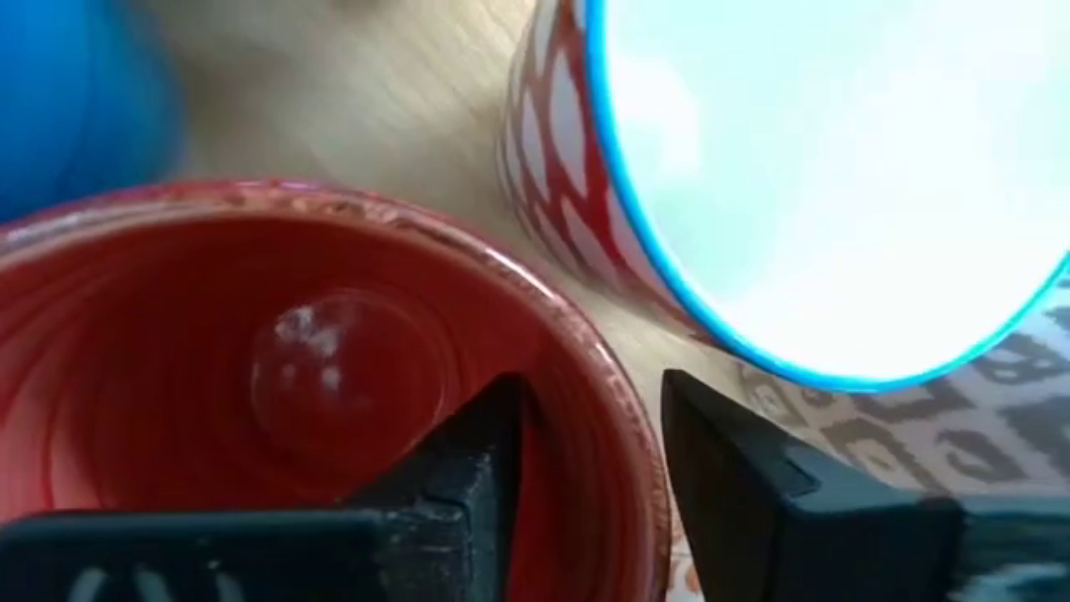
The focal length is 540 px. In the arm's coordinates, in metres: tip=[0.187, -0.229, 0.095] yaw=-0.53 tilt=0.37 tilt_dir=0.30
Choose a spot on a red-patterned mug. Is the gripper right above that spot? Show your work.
Red-patterned mug: pixel (781, 161)
Going straight down, the gripper lands at: (597, 394)
Error right in the picture ~ 0.004 m
Error up in the picture ~ 0.038 m
Picture right, in the arm's axes = (cos(yaw), sin(yaw)) = (cos(-0.53), sin(-0.53)) = (0.863, -0.506)
Picture up, in the arm's axes = (-sin(yaw), cos(yaw)) = (0.506, 0.863)
Move = error right * picture right + error up * picture up = 0.004 * (0.863, -0.506) + 0.038 * (0.506, 0.863) = (0.023, 0.031) m
Target = tip + move = (0.187, -0.229) + (0.023, 0.031) = (0.210, -0.198) m
Length of the move = sqrt(0.023**2 + 0.031**2) = 0.039 m
Lined up (within 0.02 m)? 0.039 >= 0.02, so no
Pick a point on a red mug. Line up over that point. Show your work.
Red mug: pixel (258, 325)
Going straight down, the gripper lands at: (597, 394)
Error right in the picture ~ -0.072 m
Error up in the picture ~ 0.011 m
Picture right, in the arm's axes = (cos(yaw), sin(yaw)) = (cos(-0.53), sin(-0.53)) = (0.863, -0.506)
Picture up, in the arm's axes = (-sin(yaw), cos(yaw)) = (0.506, 0.863)
Move = error right * picture right + error up * picture up = -0.072 * (0.863, -0.506) + 0.011 * (0.506, 0.863) = (-0.057, 0.046) m
Target = tip + move = (0.187, -0.229) + (-0.057, 0.046) = (0.130, -0.183) m
Length of the move = sqrt((-0.057)**2 + 0.046**2) = 0.073 m
Lined up to begin with (within 0.02 m)? 0.073 >= 0.02, so no
